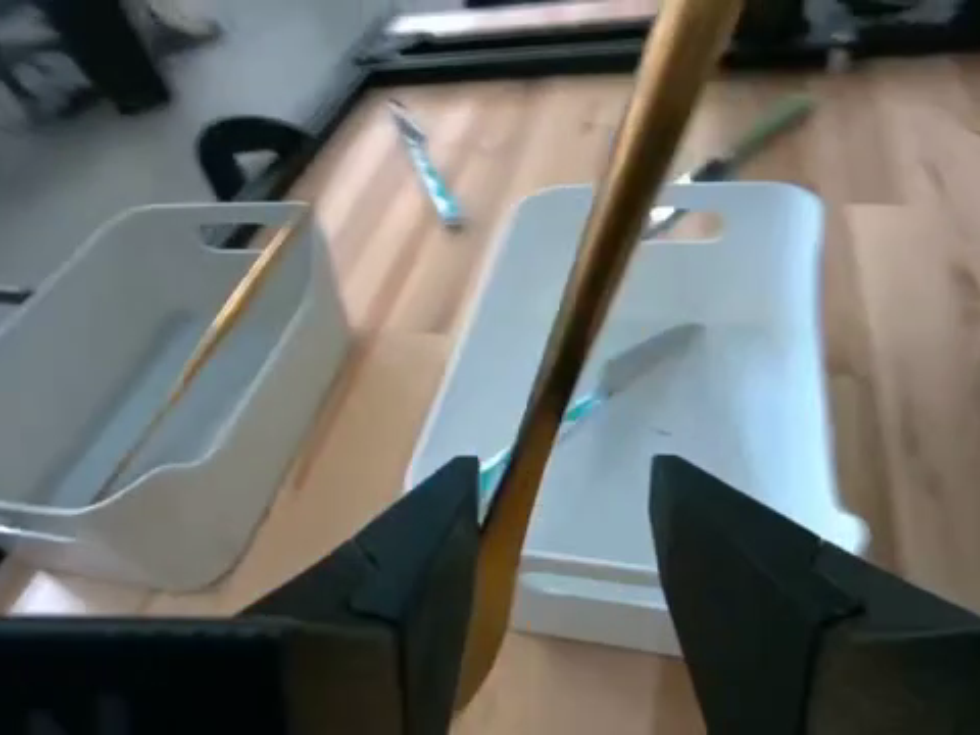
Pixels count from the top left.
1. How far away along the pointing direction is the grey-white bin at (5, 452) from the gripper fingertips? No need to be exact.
0.19 metres
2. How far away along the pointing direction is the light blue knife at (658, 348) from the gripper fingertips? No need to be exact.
0.24 metres
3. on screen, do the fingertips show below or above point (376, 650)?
Above
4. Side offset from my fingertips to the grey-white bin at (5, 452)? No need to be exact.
0.26 metres left
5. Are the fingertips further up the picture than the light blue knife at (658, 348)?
No
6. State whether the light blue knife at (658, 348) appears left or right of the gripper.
Right
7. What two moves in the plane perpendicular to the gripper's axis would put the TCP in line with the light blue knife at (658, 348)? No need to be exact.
0.06 metres right, 0.05 metres down
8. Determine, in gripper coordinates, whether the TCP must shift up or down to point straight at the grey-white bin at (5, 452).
Down
